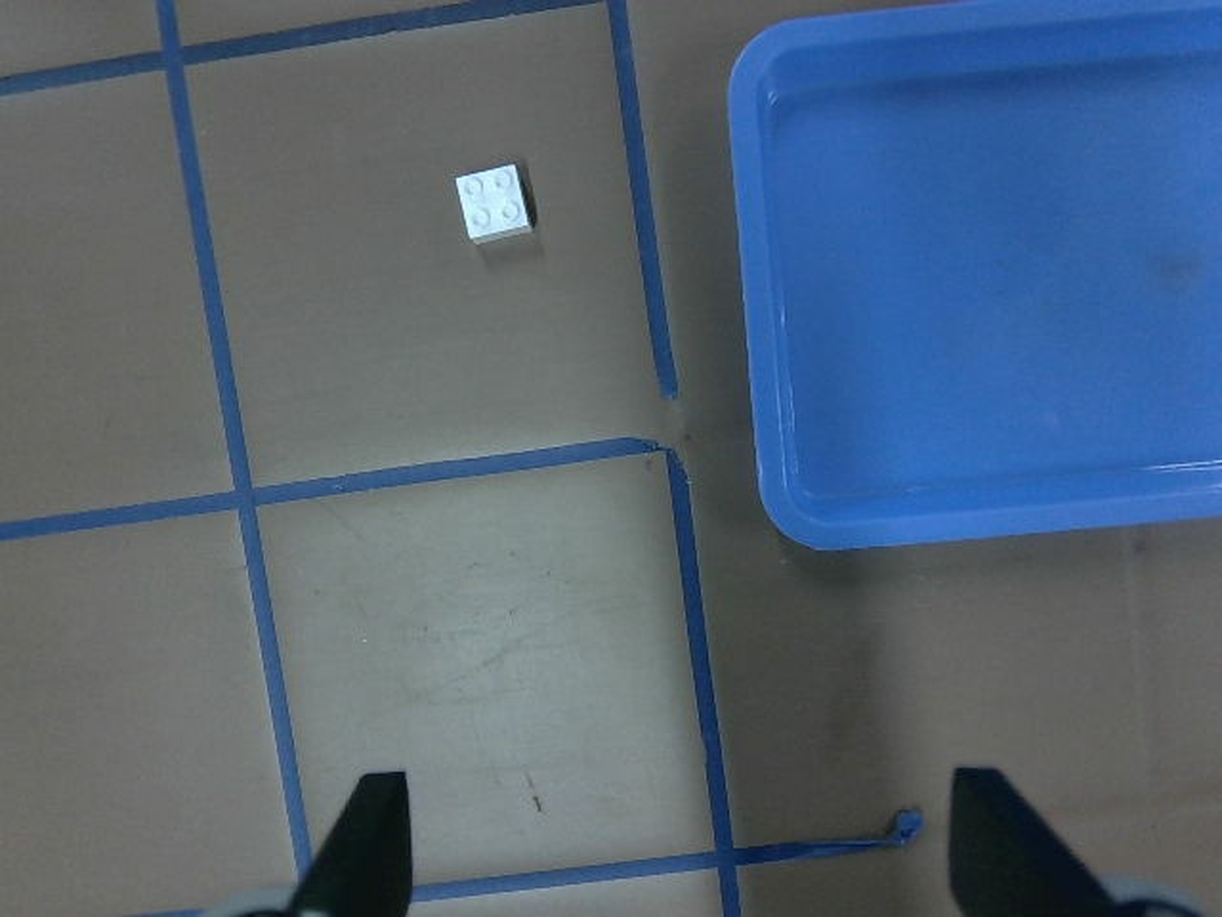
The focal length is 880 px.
[INFO] the white block grip opening (cm): 3.4
